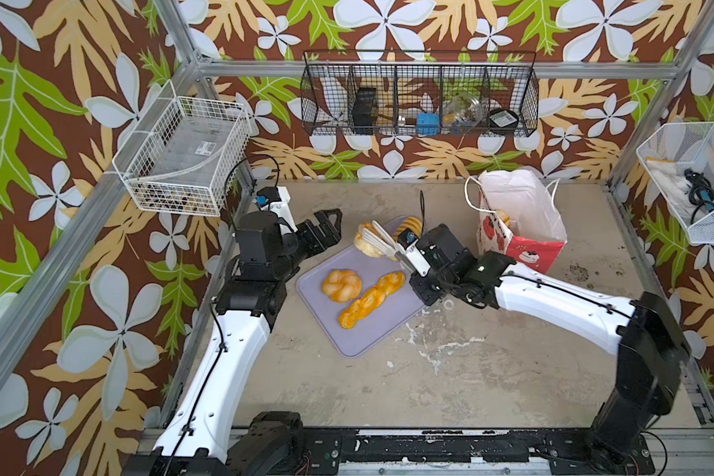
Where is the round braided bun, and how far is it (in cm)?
(340, 286), 96.3 cm
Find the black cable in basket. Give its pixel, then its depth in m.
(701, 193), 0.829 m
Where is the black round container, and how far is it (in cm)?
(502, 119), 97.5 cm
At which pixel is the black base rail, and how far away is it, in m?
(287, 449), 0.641 m
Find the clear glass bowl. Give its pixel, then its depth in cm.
(465, 115), 97.1 cm
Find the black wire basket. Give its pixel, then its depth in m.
(365, 94), 0.994 m
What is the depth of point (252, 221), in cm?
58.3
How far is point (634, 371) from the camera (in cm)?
44.6
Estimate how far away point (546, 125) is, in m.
1.116
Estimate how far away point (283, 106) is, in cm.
106.2
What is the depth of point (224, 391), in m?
0.443
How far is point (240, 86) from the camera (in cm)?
101.8
